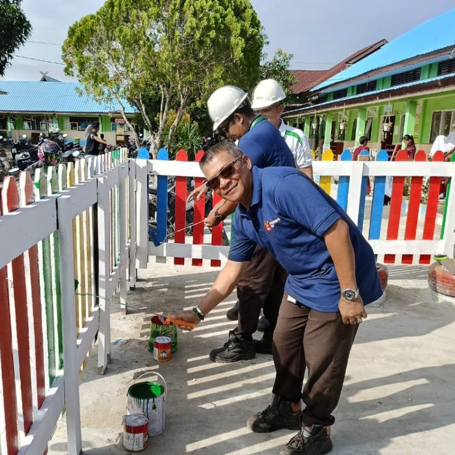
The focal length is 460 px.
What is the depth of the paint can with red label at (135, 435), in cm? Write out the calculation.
Edge pixels: (135, 413), (135, 452)
Actual size ~ 19.8 cm
Apparent size = 452 - 413 = 39 px
Depth = focal length * actual size / apparent size = 460 * 19.8 / 39 = 233.5 cm
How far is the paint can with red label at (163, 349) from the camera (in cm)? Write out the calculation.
Edge pixels: (162, 336), (162, 362)
Actual size ~ 18.7 cm
Apparent size = 362 - 336 = 26 px
Depth = focal length * actual size / apparent size = 460 * 18.7 / 26 = 330.8 cm
